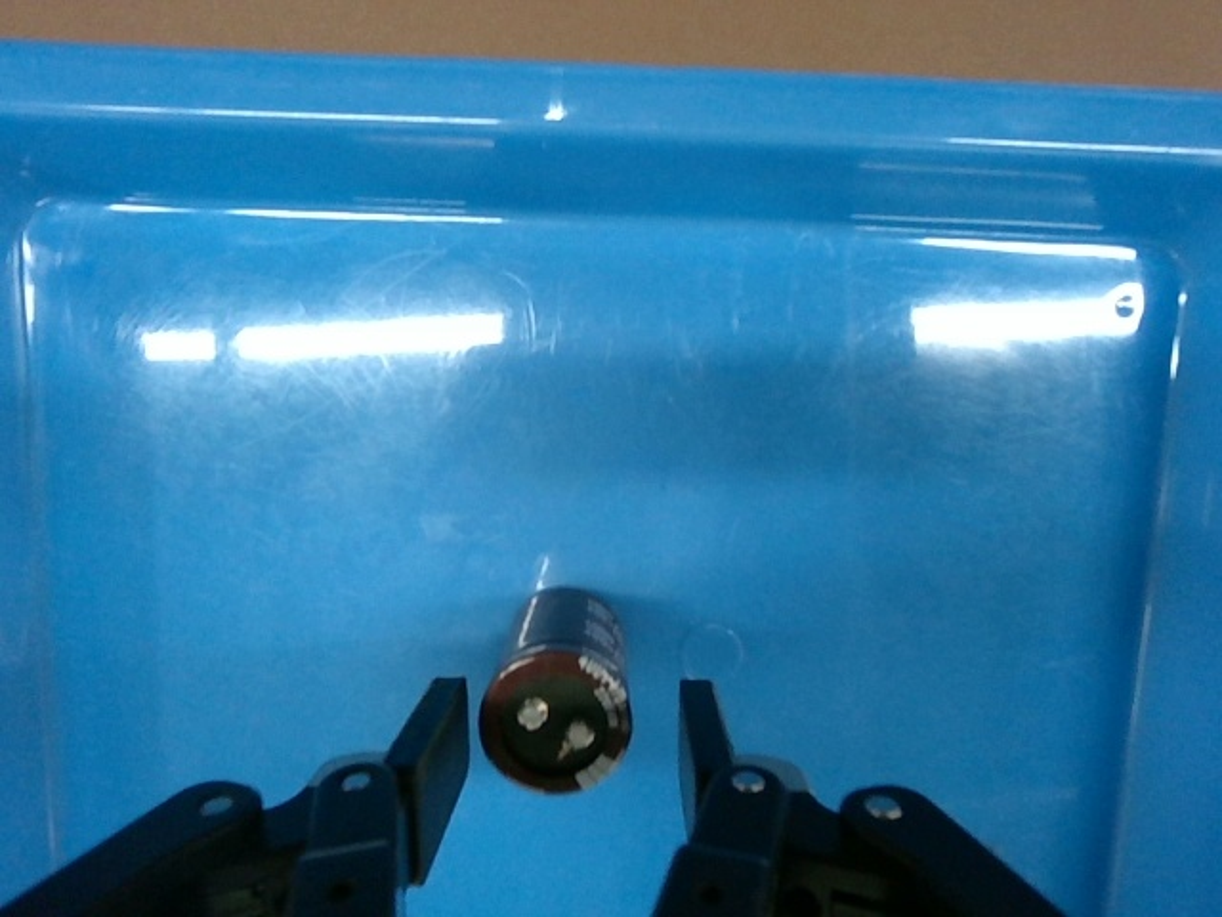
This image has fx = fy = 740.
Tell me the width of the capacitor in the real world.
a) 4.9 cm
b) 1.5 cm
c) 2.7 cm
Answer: c) 2.7 cm
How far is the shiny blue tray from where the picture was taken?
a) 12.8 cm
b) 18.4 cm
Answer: b) 18.4 cm
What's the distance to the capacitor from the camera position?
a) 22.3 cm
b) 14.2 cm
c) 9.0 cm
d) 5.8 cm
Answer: b) 14.2 cm
